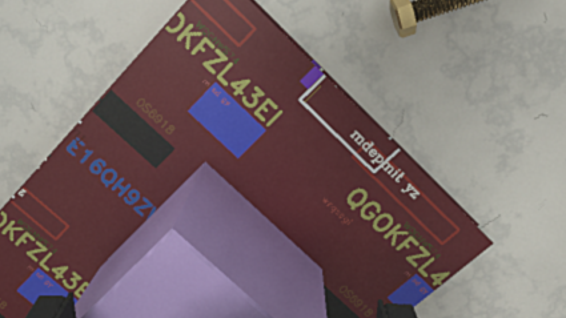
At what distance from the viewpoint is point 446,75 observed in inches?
8.18

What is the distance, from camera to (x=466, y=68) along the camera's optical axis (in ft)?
0.679

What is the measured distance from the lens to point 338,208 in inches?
8.08

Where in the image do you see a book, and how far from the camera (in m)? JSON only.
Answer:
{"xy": [245, 133], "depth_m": 0.198}

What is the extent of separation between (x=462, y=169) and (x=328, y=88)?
0.211 feet

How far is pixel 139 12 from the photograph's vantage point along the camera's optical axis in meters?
0.203

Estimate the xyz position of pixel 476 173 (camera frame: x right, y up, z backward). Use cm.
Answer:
(7.2, -0.5, -21.9)

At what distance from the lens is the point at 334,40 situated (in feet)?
0.672

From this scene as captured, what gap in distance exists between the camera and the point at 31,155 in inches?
8.65

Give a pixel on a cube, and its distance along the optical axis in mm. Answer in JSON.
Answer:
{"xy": [204, 302], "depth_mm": 151}

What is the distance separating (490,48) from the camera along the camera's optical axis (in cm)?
20.5

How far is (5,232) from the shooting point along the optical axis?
0.211 m

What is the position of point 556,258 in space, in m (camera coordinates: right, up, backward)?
(0.106, -0.039, -0.228)

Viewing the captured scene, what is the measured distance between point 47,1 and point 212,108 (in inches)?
2.88
